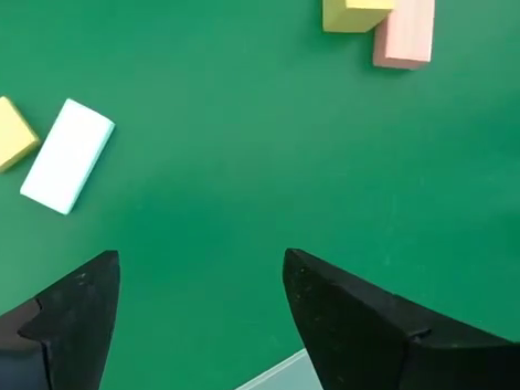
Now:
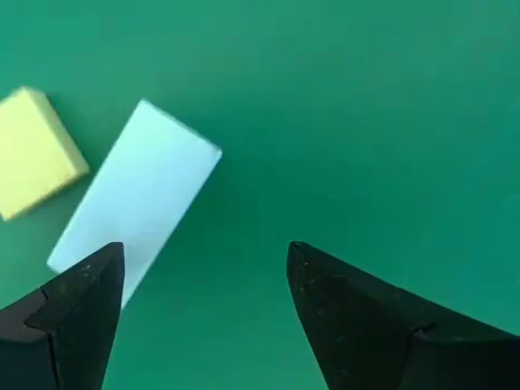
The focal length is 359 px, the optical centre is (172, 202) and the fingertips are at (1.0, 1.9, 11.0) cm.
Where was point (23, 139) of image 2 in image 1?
[3, 123]
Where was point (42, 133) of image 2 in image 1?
[13, 120]
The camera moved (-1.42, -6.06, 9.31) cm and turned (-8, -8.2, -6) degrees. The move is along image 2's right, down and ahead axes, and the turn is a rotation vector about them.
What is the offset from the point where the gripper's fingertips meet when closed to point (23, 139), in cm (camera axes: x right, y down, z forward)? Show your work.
Match in image 1: (3, 123)
Lens distortion: small
Corrected for the turn = (3, 123) rotated by (8, 8.2, 6) degrees = (68, 60)
Parallax in y = 60 - 139 = -79 px
Pixels from centre = 60 - 202 = -142 px
Depth = (focal length * move down - pixels from centre * move ahead) / parallax = (359 * (-6.06) - (-142) * 9.31) / (-79) = (-2175.54 - (-1322.02)) / (-79) = -853.52 / (-79) = 10.8 cm
Right of the camera = (x - centre x) * depth / focal length = (23 - 172) * 10.8 / 359 = -4.5 cm
Down from the camera = (y - centre y) * depth / focal length = (139 - 202) * 10.8 / 359 = -1.9 cm
Offset = (right, down, depth) - fingertips = (-4.5, -1.9, 10.8) - (1.0, 1.9, 11.0) = (-5.5, -3.8, -0.2) cm
Between the fingers? no
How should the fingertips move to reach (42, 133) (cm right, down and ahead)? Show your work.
Match in image 1: (13, 120)
Lens distortion: small
Corrected for the turn = (13, 120) rotated by (8, 8.2, 6) degrees = (77, 57)
Parallax in y = 57 - 133 = -76 px
Pixels from centre = 57 - 202 = -145 px
Depth = (focal length * move down - pixels from centre * move ahead) / parallax = (359 * (-6.06) - (-145) * 9.31) / (-76) = (-2175.54 - (-1349.95)) / (-76) = -825.59 / (-76) = 10.9 cm
Right of the camera = (x - centre x) * depth / focal length = (42 - 172) * 10.9 / 359 = -3.9 cm
Down from the camera = (y - centre y) * depth / focal length = (133 - 202) * 10.9 / 359 = -2.1 cm
Offset = (right, down, depth) - fingertips = (-3.9, -2.1, 10.9) - (1.0, 1.9, 11.0) = (-4.9, -4.0, -0.1) cm
Between the fingers? no
